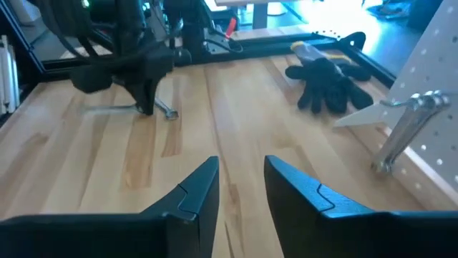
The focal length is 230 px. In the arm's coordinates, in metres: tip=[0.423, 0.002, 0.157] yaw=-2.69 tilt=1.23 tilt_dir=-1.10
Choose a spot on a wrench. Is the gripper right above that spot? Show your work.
Wrench: at (170, 113)
Where the gripper would land: below the image
Offset right in the image ≈ -0.124 m
Offset up in the image ≈ 0.264 m
Image right, in the arm's axes = (cos(yaw), sin(yaw)) = (cos(-2.69), sin(-2.69)) = (-0.900, -0.436)
Image up, in the arm's axes = (-sin(yaw), cos(yaw)) = (0.436, -0.900)
Move = offset right × image right + offset up × image up = -0.124 × (-0.900, -0.436) + 0.264 × (0.436, -0.900) = (0.227, -0.184) m
New position = tip + move = (0.423, 0.002) + (0.227, -0.184) = (0.650, -0.182) m
Length of the move = √(0.227² + (-0.184)²) = 0.292 m
Lined up (within 0.02 m)? 0.292 ≥ 0.02, so no
